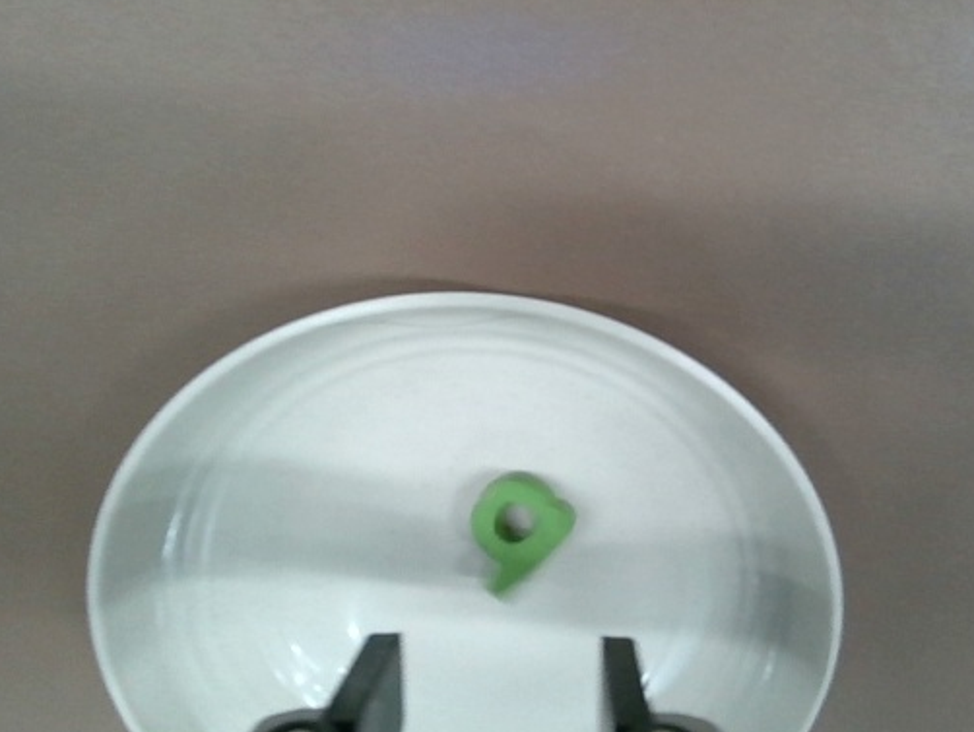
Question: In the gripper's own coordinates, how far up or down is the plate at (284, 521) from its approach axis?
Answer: up 2.3 cm

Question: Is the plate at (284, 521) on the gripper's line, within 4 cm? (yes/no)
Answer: no

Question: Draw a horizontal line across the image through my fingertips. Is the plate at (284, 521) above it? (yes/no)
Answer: yes

